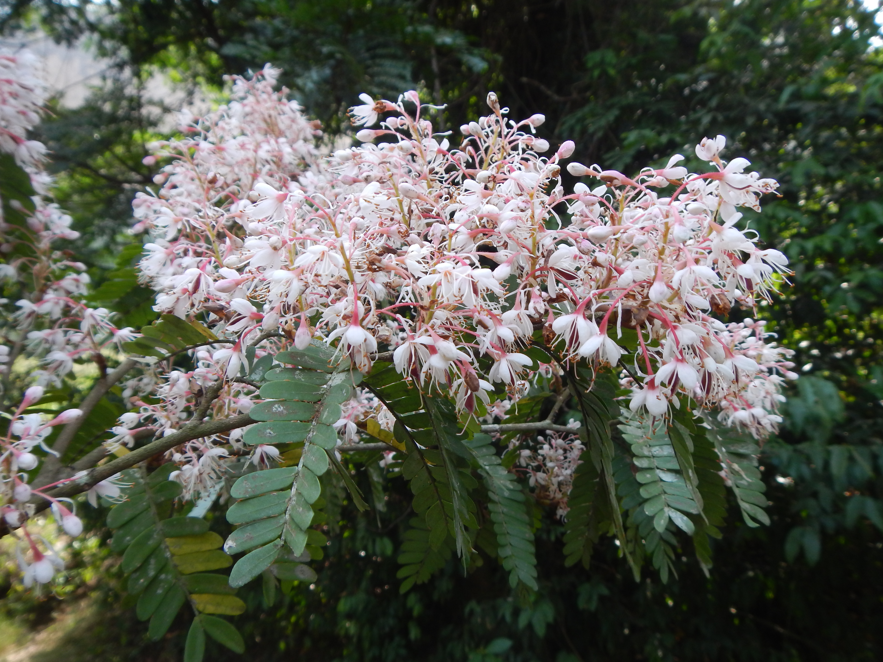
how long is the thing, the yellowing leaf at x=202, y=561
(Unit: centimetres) approximately 3 centimeters
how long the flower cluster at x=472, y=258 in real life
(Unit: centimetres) approximately 31 centimeters
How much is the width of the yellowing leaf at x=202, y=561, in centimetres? approximately 1 centimeter
